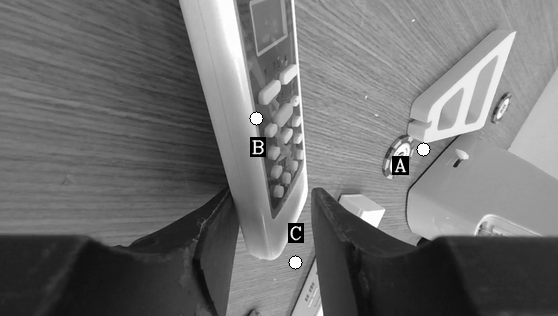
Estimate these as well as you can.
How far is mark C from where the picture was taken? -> 8.7in.
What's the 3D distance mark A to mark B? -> 9.0in.
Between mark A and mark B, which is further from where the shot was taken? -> Mark A.
